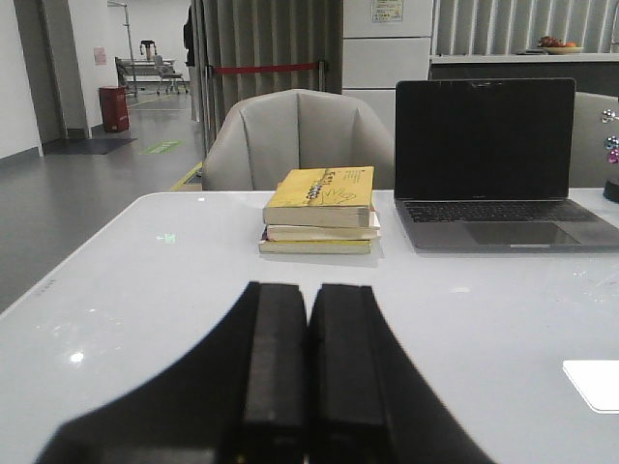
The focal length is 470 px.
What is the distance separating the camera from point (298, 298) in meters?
0.110

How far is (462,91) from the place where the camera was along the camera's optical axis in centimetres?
79.5

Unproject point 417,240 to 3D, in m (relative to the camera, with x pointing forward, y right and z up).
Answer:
(0.660, 0.149, -0.041)

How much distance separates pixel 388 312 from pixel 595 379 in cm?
18.9

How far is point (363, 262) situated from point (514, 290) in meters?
0.181

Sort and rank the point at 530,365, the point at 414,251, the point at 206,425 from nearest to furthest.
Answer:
the point at 206,425, the point at 530,365, the point at 414,251

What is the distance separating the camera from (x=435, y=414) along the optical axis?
7.3 centimetres

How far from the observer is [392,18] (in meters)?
3.052

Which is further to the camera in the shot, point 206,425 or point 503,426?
point 503,426

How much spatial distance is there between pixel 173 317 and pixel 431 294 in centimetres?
28.4

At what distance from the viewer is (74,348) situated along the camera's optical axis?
1.486 feet

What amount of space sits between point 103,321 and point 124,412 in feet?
1.566

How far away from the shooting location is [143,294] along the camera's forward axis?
54.8cm

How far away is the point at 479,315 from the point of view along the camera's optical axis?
495 mm

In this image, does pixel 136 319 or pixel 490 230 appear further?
pixel 490 230

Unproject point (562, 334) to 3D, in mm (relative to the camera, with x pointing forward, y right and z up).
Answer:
(461, 243, -120)

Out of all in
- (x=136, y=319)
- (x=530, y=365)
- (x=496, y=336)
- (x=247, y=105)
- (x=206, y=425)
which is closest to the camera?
(x=206, y=425)

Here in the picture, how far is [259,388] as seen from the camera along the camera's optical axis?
0.258 feet

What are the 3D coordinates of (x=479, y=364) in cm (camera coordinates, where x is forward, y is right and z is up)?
(42.1, 14.9, -13.6)

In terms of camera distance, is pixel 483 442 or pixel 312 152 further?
pixel 312 152

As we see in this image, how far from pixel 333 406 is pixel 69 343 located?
463 mm

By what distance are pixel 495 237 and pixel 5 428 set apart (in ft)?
1.939

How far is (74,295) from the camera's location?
55.0 cm
